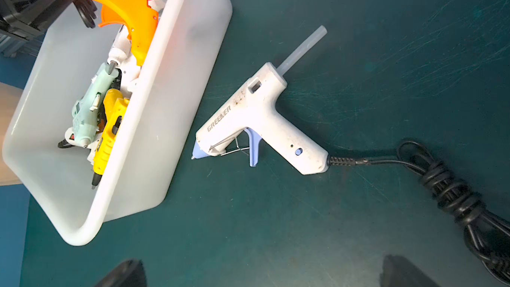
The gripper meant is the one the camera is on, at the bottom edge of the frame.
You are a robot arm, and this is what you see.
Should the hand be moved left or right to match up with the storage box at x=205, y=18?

Left

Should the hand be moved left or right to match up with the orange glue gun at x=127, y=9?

Left

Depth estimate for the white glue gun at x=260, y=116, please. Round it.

12 inches

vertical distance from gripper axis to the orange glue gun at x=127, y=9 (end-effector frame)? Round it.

3 inches up

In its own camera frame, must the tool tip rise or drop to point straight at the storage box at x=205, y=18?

Up

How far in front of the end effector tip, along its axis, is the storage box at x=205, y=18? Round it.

13 inches

